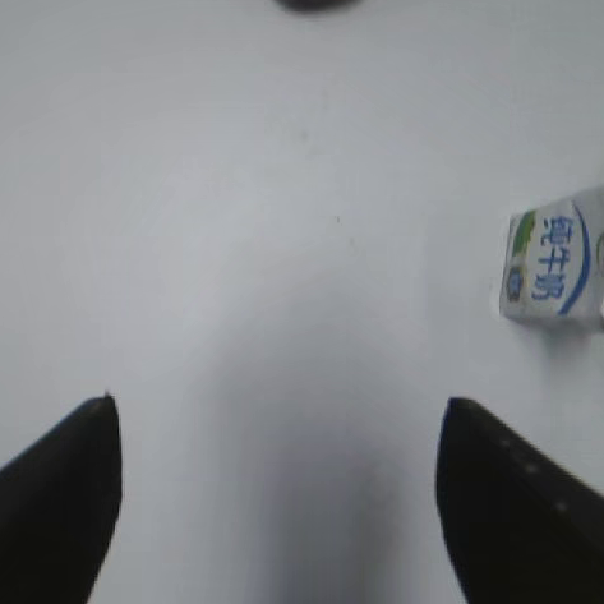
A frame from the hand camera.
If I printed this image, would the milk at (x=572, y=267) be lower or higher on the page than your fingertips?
The milk at (x=572, y=267) is higher in the image.
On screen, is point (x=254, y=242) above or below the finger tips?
Point (x=254, y=242) appears above the finger tips in the picture.
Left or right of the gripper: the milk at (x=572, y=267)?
Hmm, right.
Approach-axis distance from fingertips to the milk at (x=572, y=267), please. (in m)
0.194 m.
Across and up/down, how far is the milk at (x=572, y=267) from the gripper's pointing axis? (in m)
It's 0.147 m right and 0.031 m down.
